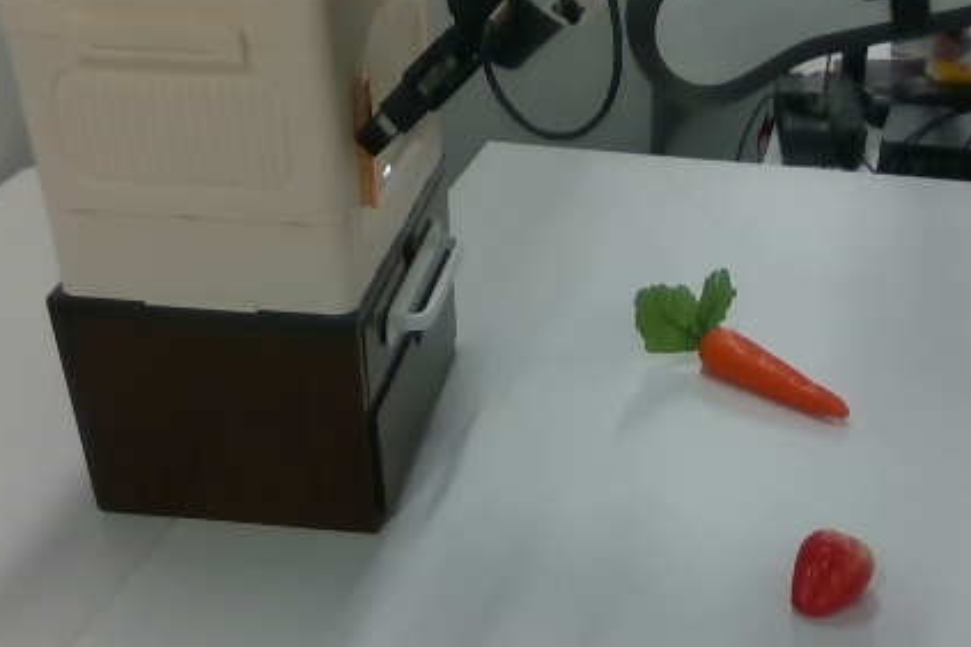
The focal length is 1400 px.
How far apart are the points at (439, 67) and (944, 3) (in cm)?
34.1
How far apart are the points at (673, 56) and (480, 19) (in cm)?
17.5
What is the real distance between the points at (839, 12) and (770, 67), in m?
0.049
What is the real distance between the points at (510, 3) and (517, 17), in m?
0.025
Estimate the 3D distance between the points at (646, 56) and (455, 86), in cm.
19.3
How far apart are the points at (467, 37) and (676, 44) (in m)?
0.187
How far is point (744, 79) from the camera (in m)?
0.845
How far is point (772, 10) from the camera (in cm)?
81.6
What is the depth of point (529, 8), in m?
0.962
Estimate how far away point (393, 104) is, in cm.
101.0
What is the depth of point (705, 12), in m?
0.818
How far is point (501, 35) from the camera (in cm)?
95.6
